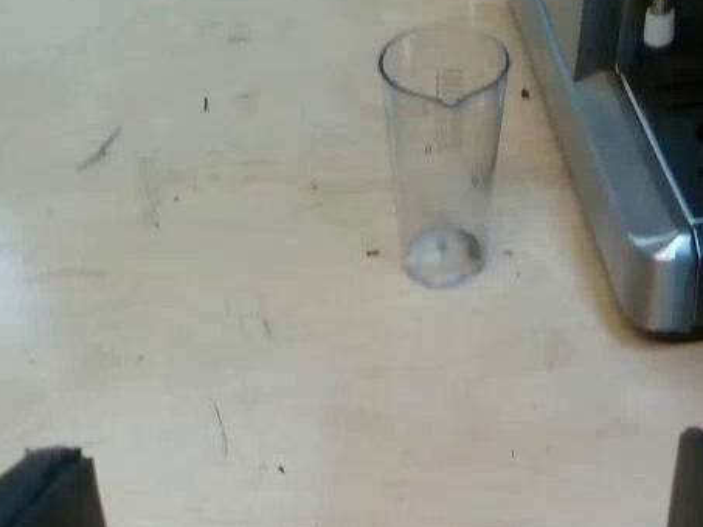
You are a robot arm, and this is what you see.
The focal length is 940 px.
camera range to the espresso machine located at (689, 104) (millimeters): 430
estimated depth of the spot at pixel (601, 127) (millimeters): 431
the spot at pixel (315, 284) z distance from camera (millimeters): 443
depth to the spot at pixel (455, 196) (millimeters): 397
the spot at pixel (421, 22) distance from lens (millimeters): 595
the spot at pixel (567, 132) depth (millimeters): 469
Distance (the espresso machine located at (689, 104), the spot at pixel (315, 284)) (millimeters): 189
